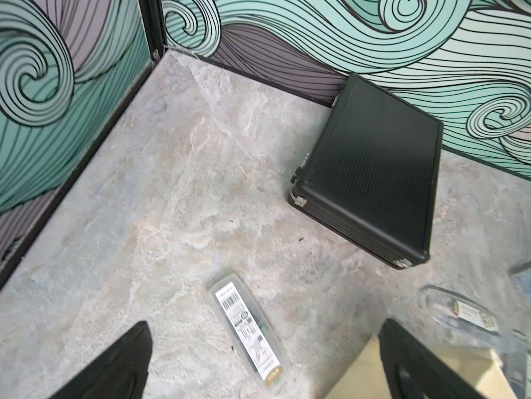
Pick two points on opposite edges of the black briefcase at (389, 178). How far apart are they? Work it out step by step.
Actual span ~ 20.4 cm
Edges: (318, 138), (433, 203)
Span in pixels = sqrt((433 - 318)**2 + (203 - 138)**2) = 132 px
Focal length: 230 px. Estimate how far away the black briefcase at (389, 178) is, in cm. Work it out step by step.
Distance = focal length * actual span / span in pixels = 230 * 20.4 / 132 = 35.5 cm
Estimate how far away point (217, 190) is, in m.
0.37
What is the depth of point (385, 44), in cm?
43.1
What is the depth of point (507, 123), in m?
0.50
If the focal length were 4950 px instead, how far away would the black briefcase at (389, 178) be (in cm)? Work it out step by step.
Distance = focal length * actual span / span in pixels = 4950 * 20.4 / 132 = 765.0 cm
